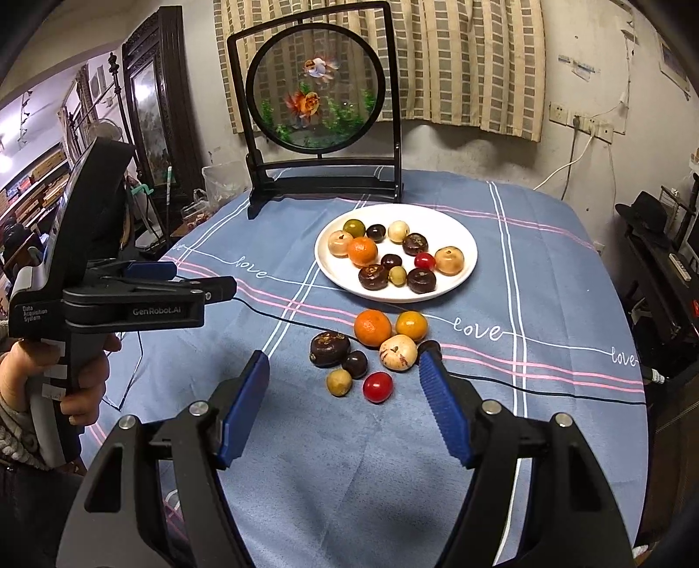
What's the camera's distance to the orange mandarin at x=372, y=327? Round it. It's 12 inches away.
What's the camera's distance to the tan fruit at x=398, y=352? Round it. It's 11 inches away.
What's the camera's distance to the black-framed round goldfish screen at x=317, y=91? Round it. It's 17 inches away.
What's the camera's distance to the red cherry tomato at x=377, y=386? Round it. It's 10 inches away.
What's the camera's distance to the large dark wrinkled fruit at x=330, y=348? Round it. It's 12 inches away.
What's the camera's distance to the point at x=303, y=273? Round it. It's 17 inches away.
